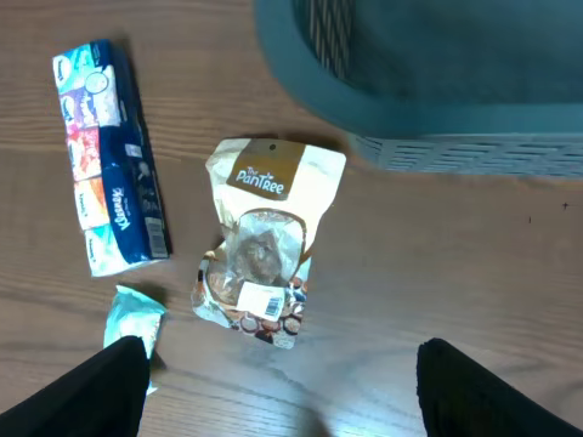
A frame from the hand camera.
(1) Measuring how far the blue tissue pack is from the beige PanTree pouch, with the tape's end hooked on the beige PanTree pouch, which way does the tape run across the photo: right or left?
Solution: left
(2) If this photo were printed on thin paper and viewed through the back against a light, would the blue tissue pack appear to the left or right of the beige PanTree pouch?
Solution: right
